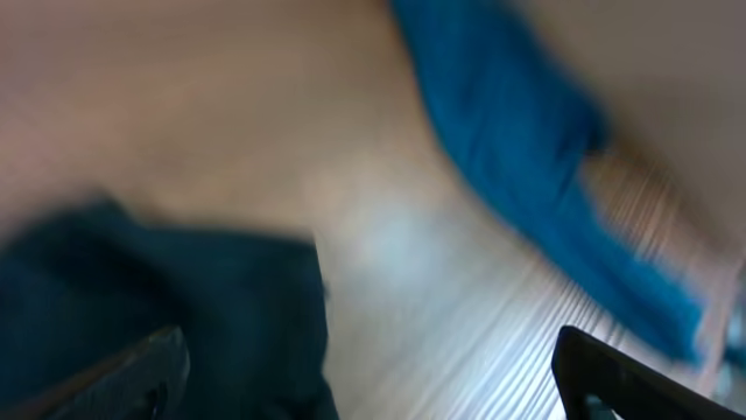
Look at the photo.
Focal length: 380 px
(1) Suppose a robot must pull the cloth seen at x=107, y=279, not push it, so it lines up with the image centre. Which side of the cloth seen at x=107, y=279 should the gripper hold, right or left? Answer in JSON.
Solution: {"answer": "right"}
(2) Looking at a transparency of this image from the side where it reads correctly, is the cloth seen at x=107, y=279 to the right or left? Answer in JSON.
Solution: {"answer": "left"}
